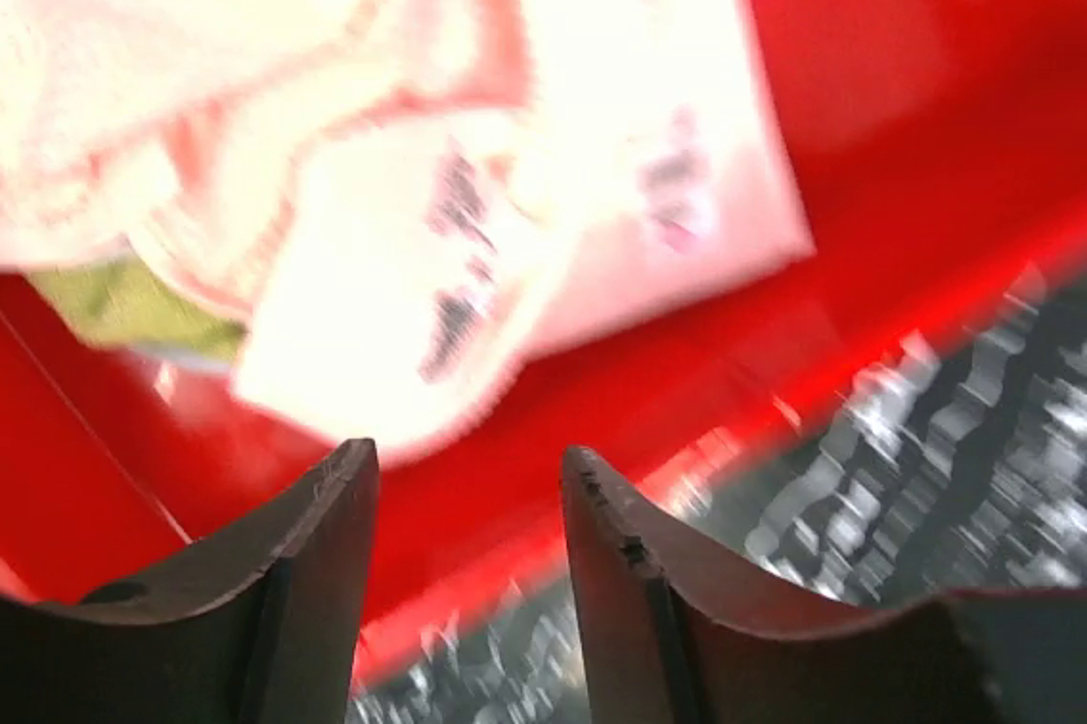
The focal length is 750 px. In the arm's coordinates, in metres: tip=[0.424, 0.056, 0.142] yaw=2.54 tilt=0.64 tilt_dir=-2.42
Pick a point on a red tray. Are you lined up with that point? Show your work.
Red tray: at (56, 464)
Going straight down, the gripper lands at: (419, 361)
Error right in the image ≈ -0.113 m
Error up in the image ≈ -0.029 m
Image right, in the arm's axes = (cos(yaw), sin(yaw)) = (cos(2.54), sin(2.54)) = (-0.824, 0.566)
Image up, in the arm's axes = (-sin(yaw), cos(yaw)) = (-0.566, -0.824)
Move = error right × image right + error up × image up = -0.113 × (-0.824, 0.566) + (-0.029) × (-0.566, -0.824) = (0.110, -0.040) m
New position = tip + move = (0.424, 0.056) + (0.110, -0.040) = (0.534, 0.016) m
Length of the move = √(0.110² + (-0.040)²) = 0.117 m
Lined up (within 0.02 m)? 0.117 ≥ 0.02, so no
